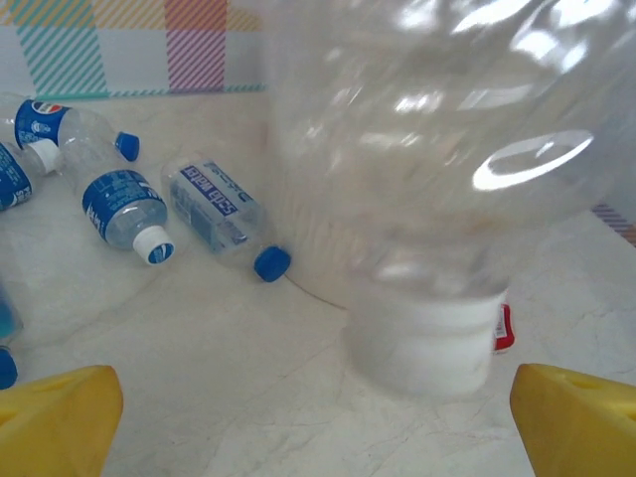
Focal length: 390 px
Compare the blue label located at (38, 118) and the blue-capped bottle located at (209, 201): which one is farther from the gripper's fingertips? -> blue label
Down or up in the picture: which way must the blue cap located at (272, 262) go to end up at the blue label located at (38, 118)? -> up
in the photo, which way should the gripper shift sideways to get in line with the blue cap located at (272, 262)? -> left
